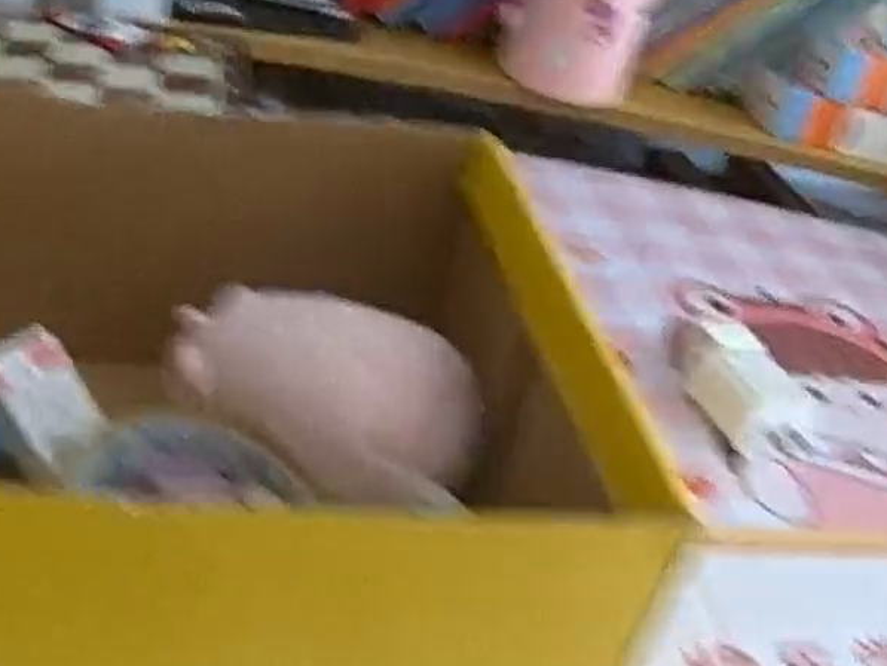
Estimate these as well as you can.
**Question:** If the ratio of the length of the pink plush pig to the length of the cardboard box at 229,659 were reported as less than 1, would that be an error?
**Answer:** No.

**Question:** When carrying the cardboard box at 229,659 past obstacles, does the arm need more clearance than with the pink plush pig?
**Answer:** Yes.

